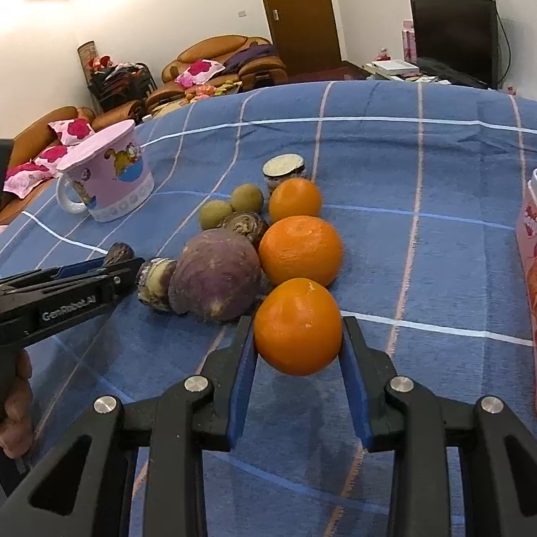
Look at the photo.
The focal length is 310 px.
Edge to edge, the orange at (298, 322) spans 3 cm.
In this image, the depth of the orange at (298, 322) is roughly 10 cm.
